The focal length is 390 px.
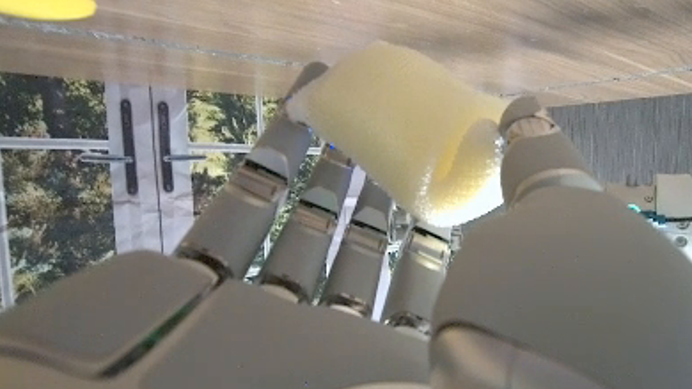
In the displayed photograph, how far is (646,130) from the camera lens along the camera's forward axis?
159.5 centimetres

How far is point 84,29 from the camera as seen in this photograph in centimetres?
37.2

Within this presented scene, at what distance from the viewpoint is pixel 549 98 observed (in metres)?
0.694

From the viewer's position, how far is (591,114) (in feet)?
5.799

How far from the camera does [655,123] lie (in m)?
1.568

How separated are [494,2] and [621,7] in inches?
3.84

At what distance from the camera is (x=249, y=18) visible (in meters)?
0.333

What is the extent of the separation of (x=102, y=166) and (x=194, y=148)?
0.405 feet

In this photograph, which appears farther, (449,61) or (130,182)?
(130,182)

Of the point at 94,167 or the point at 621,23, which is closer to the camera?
the point at 621,23

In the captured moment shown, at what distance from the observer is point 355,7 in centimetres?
29.9

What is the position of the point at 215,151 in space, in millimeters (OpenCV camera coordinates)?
(-210, -63, 698)

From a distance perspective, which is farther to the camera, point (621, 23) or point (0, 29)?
point (0, 29)

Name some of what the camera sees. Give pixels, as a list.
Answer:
- sponge (398, 127)

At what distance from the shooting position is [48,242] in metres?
0.596

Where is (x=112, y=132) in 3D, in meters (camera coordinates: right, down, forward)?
(-0.330, -0.081, 0.630)

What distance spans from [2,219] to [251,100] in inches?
14.29

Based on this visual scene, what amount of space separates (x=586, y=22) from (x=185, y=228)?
2.001 feet
